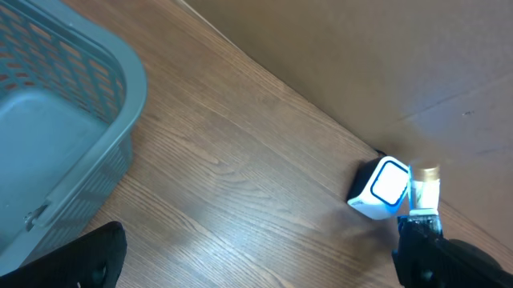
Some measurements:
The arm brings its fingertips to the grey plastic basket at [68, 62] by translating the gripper 23.1cm left, 2.4cm up and 25.4cm forward.
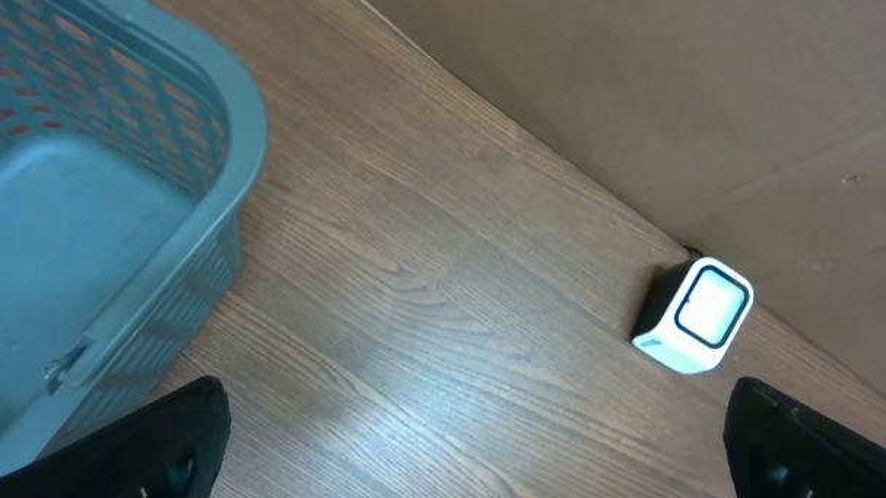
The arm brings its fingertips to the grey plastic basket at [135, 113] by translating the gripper 25.0cm left, 0.1cm up and 28.2cm forward.
